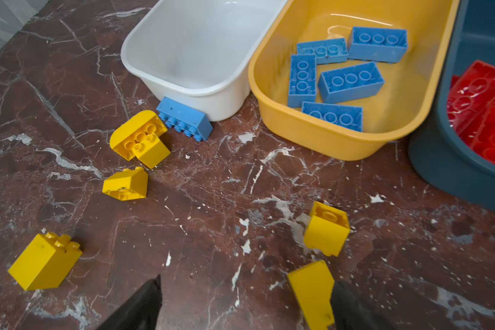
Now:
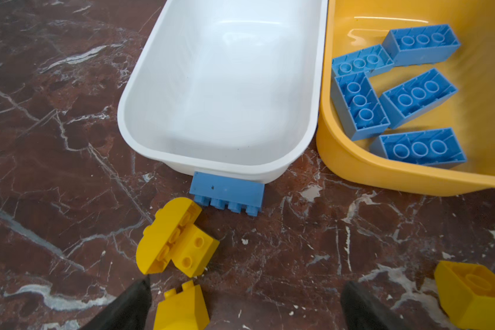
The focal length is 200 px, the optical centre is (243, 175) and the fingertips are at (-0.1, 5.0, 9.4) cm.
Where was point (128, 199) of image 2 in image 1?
[124, 112]
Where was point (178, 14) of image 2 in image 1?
out of view
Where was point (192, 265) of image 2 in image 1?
[140, 150]
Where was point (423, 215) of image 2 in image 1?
[323, 172]
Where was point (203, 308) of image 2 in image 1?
[142, 184]
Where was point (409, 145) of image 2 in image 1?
[323, 113]
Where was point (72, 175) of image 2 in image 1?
[95, 90]
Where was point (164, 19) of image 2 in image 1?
out of view
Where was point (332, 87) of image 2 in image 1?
[285, 61]
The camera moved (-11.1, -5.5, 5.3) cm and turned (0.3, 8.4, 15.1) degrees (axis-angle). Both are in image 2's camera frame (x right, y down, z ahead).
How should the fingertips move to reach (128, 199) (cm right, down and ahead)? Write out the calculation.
In image 1: (124, 112)
Lens distortion: small
With the camera's turn undone = (124, 112) rotated by (-0.3, -8.4, -15.1) degrees = (66, 147)
Disparity in x = 66 - 128 = -62 px
Pixels from centre = 66 - 243 = -177 px
Depth = (focal length * move right - pixels from centre * move ahead) / disparity = (200 * (-11.1) - (-177) * 5.3) / (-62) = (-2220 - (-938.1)) / (-62) = -1281.9 / (-62) = 20.7 cm
Right of the camera ~ -11.9 cm
Down from the camera ~ 2.3 cm
From the fingertips = (right, down, depth) - fingertips = (-11.9, 2.3, 20.7) - (-0.1, 5.0, 9.4) = (-11.8, -2.7, 11.3) cm
Is that point where the fingertips would close? no
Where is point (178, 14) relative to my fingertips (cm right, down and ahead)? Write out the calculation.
In image 1: out of view, so can't triangulate
Depth ~ 22.2 cm
Right of the camera ~ -7.2 cm
Down from the camera ~ -16.8 cm
From the fingertips = (right, down, depth) - fingertips = (-7.2, -16.8, 22.2) - (-0.1, 5.0, 9.4) = (-7.1, -21.8, 12.8) cm
Is that point where the fingertips would close? no
